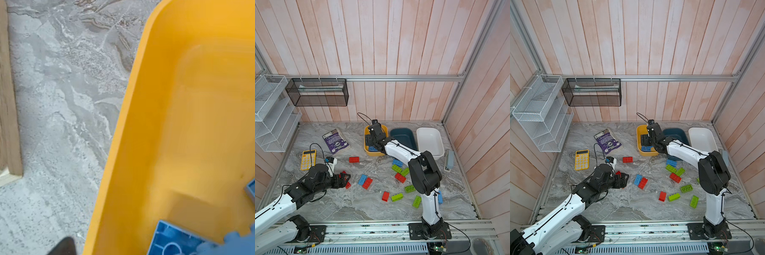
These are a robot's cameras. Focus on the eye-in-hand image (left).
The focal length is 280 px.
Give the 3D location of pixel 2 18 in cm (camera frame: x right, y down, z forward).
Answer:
(-12.8, -11.2, 32.9)

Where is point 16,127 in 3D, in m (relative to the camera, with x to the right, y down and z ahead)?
(-0.094, -0.002, 0.285)

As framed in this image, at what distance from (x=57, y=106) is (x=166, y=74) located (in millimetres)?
109

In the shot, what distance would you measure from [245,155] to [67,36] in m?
0.209

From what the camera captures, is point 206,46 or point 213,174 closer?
point 213,174

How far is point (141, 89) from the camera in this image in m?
0.198

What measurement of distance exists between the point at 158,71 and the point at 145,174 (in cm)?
7.4

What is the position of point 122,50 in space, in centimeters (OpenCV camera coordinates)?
(-0.3, -7.2, 28.2)

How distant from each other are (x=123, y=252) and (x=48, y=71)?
0.178 metres

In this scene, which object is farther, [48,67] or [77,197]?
[48,67]

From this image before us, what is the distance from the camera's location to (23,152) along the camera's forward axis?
0.281 meters

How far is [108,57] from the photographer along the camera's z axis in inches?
11.19

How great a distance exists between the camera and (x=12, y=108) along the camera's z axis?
29.1 cm

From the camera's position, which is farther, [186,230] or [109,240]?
[186,230]

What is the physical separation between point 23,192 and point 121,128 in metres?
0.126

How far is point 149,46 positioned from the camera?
0.199 meters

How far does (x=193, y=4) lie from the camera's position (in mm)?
210

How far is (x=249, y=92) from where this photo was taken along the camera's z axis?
22.5 cm

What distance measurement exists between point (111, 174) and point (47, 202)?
4.03 inches

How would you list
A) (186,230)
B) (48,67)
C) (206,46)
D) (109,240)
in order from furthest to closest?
1. (48,67)
2. (206,46)
3. (186,230)
4. (109,240)

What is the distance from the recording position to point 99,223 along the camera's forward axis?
0.562 feet

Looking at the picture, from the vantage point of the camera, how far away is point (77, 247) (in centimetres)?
24.1

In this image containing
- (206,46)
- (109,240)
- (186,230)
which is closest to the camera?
(109,240)
